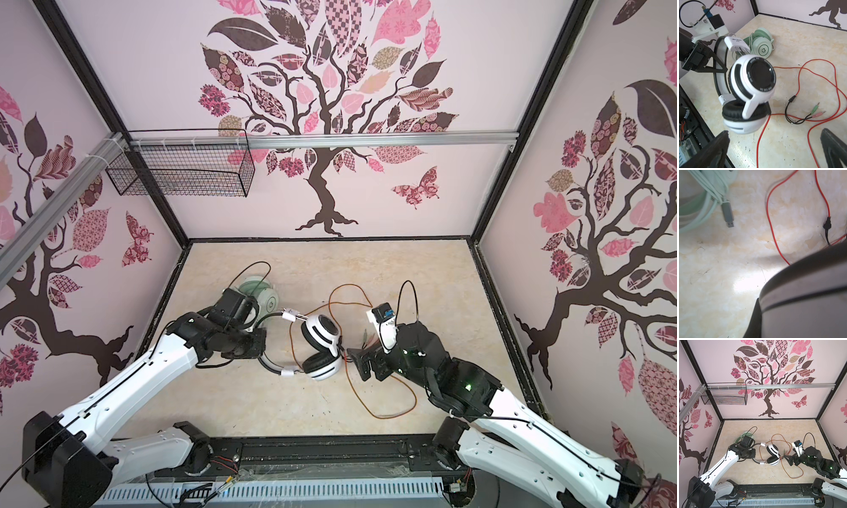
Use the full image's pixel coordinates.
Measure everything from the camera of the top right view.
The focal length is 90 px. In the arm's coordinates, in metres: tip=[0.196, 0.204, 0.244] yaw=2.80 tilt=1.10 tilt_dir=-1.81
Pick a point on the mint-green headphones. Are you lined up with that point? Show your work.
Mint-green headphones: at (762, 45)
Going straight down, the gripper lands at: (789, 146)
Offset right in the image ~ -0.081 m
Offset up in the image ~ 0.355 m
Image right, in the arm's axes = (cos(yaw), sin(yaw)) = (cos(2.80), sin(2.80)) = (-0.942, 0.335)
Image up, in the arm's axes = (-sin(yaw), cos(yaw)) = (-0.335, -0.942)
Move = offset right * image right + offset up * image up = -0.081 * (-0.942, 0.335) + 0.355 * (-0.335, -0.942) = (-0.043, -0.362) m
Target = tip + move = (0.196, 0.204) + (-0.043, -0.362) = (0.153, -0.158) m
Length of the move = sqrt((-0.043)**2 + (-0.362)**2) = 0.365 m
Lined up (within 0.02 m)? 0.365 >= 0.02, so no
